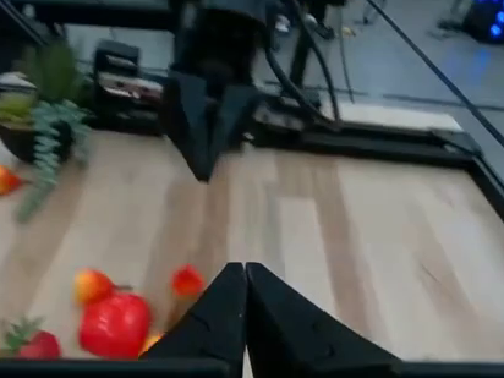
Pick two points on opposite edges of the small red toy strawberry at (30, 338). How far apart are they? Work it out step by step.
Physical size ≈ 3.5 cm
Edge pixels: (4, 338), (55, 338)
Size in the image = 55 - 4 = 51 px
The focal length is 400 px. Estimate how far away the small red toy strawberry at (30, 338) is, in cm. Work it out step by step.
Distance = focal length · physical size / size in the image = 400 · 3.5 / 51 = 27.5 cm
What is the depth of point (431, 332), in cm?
34.6
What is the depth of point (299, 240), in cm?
42.2
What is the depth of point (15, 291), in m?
0.343
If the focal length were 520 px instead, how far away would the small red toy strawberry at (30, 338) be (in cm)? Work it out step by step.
Distance = focal length · physical size / size in the image = 520 · 3.5 / 51 = 35.7 cm
